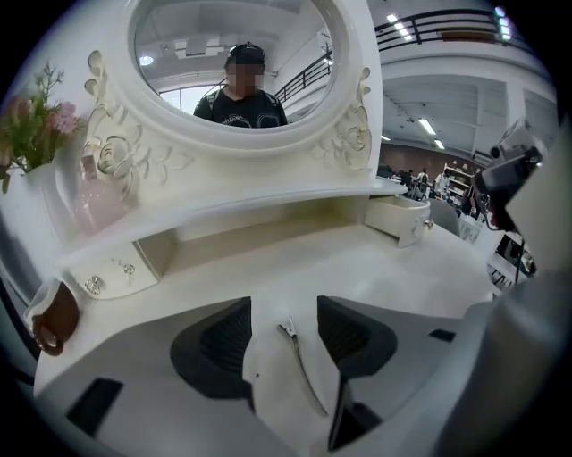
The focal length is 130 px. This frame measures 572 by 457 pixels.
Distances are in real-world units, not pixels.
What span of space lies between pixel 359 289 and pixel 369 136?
0.405m

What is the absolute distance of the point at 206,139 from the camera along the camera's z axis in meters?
0.171

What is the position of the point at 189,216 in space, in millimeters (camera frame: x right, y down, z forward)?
(-96, -14, 120)

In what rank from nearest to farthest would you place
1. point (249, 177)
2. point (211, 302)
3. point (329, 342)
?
point (329, 342)
point (211, 302)
point (249, 177)

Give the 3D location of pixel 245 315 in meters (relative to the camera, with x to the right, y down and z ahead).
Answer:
(-0.028, 0.061, 0.084)

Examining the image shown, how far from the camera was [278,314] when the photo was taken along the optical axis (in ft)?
0.411

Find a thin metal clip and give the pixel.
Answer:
[302, 370]

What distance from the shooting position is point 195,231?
238mm

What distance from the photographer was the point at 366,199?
0.263 metres

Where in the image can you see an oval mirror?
(233, 62)

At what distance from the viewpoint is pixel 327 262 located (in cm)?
19.0

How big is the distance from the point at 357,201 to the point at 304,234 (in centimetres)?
14.9

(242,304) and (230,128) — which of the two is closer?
(242,304)

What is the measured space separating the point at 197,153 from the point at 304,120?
0.680 ft

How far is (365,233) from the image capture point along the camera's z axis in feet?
0.848

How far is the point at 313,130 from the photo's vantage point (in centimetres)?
23.3

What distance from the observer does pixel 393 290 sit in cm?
13.9

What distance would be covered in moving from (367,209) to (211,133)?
337 millimetres

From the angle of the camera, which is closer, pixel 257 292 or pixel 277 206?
pixel 257 292
